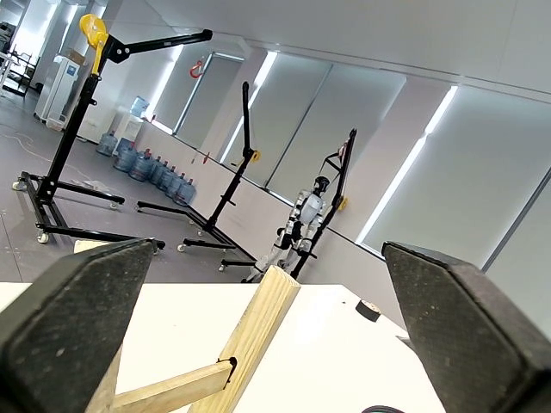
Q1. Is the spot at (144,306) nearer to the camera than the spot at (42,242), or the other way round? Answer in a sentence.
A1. The spot at (144,306) is in front.

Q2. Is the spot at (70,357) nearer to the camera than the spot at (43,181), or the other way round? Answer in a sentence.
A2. The spot at (70,357) is in front.

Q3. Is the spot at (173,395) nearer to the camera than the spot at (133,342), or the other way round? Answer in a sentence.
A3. The spot at (173,395) is in front.

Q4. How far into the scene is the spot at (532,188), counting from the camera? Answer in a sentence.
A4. It's roughly 189 centimetres from the lens.

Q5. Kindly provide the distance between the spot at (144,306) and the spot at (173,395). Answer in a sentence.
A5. That's roughly 37 centimetres.

